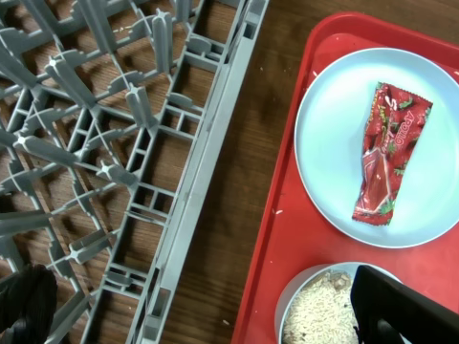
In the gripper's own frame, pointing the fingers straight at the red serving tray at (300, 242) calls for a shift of 3.5 inches to the right and 4.4 inches down.
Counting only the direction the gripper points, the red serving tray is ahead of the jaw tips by 6.2 inches.
